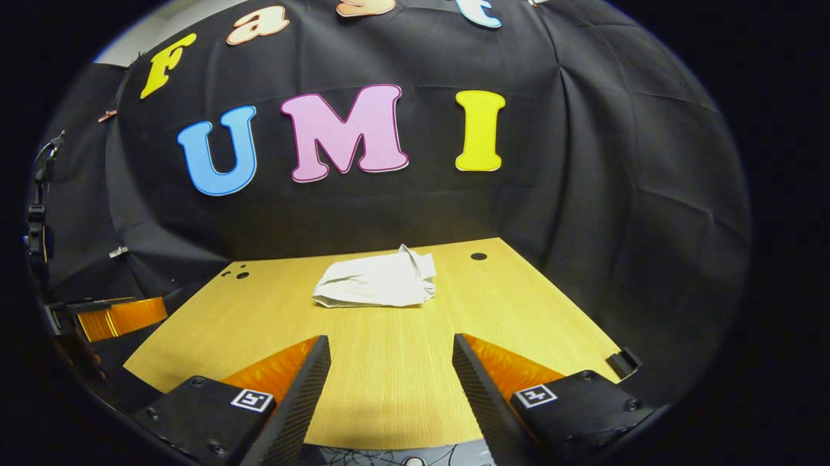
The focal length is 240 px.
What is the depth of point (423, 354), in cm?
41.1
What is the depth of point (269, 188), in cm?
71.6
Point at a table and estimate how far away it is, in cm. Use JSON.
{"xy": [388, 364], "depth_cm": 39.3}
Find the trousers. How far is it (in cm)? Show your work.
Position in the image: (377, 281)
Edges: (321, 276), (435, 275)
Span in pixels = √((435 − 321)² + (276 − 275)²) = 114 px
Physical span ≈ 30.1 cm
Distance = focal length × physical span ÷ span in pixels = 240 × 30.1 ÷ 114 = 63.4 cm
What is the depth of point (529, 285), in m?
0.570
